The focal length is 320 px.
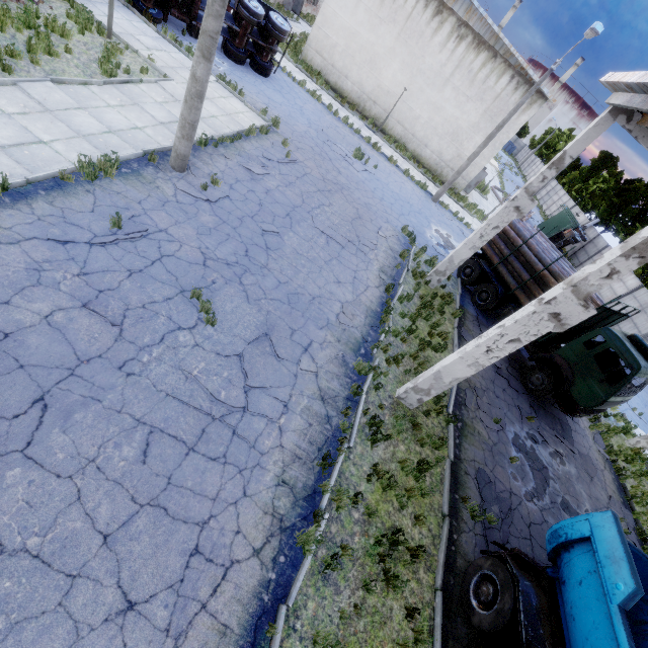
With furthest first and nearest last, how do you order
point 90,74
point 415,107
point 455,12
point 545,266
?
point 415,107, point 455,12, point 545,266, point 90,74

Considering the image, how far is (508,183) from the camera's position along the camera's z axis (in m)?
49.5

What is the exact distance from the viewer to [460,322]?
45.8 ft

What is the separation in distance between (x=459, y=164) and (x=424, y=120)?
4243 millimetres

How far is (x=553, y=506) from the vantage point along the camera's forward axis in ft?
32.9

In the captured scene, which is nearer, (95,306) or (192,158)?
(95,306)

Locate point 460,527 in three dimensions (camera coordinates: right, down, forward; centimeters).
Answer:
(325, 484, 773)

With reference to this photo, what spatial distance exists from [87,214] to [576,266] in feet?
142

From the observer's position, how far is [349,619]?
545 centimetres

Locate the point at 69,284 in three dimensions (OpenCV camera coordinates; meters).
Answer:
(-4.89, -0.77, 6.23)

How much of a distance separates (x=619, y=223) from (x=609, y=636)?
158ft

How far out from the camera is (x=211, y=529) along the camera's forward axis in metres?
5.17

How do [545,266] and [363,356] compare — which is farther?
[545,266]

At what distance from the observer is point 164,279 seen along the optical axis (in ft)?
24.3

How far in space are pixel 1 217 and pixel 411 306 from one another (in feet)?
38.1

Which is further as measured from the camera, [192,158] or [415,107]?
[415,107]

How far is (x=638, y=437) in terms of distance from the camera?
50.7ft

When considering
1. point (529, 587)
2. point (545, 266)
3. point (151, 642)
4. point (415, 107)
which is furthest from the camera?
point (415, 107)

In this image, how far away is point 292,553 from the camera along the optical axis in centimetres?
557

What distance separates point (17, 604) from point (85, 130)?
1038cm

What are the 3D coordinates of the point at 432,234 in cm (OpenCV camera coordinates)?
(624, -513, 1856)

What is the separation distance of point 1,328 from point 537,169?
272 feet

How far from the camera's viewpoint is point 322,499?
6316 mm
